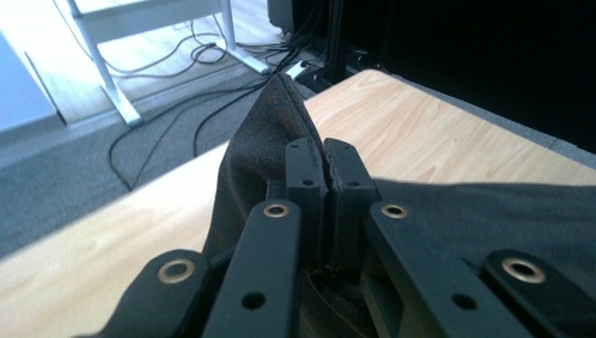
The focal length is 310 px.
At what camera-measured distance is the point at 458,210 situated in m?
0.319

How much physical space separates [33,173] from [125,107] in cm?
46.8

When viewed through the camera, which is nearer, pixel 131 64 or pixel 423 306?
pixel 423 306

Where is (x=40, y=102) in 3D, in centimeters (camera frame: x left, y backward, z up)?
(118.4, -139.3, 30.6)

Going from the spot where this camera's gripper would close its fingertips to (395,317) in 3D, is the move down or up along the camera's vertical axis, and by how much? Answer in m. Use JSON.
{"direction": "down", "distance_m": 0.027}

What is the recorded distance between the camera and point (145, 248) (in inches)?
12.00

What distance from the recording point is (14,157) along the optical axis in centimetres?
128.5

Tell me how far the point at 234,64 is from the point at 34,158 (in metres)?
1.106

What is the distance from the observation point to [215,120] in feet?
4.817

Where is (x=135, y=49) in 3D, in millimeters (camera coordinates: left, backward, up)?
(1043, -1958, 766)

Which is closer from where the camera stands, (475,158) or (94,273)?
(94,273)

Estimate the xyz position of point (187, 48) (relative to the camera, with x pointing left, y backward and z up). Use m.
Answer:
(0.717, -1.996, 0.788)

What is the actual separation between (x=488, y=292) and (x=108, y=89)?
1.831 meters

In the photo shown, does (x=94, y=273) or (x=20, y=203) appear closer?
(x=94, y=273)

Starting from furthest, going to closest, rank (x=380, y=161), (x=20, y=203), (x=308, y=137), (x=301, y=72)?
(x=301, y=72), (x=20, y=203), (x=380, y=161), (x=308, y=137)

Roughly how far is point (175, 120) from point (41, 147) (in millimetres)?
571

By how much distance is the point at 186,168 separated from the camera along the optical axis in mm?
384

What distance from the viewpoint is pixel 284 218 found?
7.4 centimetres

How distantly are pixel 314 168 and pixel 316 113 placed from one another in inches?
14.94

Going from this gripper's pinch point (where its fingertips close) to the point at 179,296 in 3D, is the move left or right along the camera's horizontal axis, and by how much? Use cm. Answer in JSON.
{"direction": "left", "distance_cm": 3.2}

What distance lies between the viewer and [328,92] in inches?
19.94

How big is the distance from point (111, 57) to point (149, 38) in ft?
1.020

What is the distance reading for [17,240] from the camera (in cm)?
101.2

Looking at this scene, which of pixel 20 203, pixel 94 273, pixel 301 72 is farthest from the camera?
pixel 301 72

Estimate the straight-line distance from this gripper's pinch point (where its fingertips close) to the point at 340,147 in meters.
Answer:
0.016

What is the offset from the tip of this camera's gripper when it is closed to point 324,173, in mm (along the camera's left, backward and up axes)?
(2, 14, 5)

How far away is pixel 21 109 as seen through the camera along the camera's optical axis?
1361 mm
